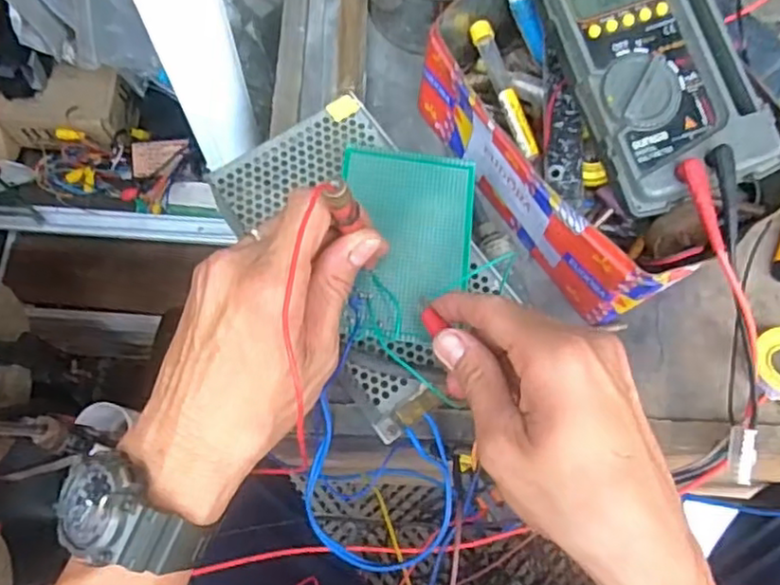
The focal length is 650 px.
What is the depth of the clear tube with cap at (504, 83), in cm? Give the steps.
Opposite edges: (475, 20), (533, 163)
Actual size ≈ 10.6 cm
Size in pixels = √((533 - 475)² + (163 - 20)²) = 154 px
Depth = focal length × actual size / size in pixels = 650 × 10.6 / 154 = 44.7 cm
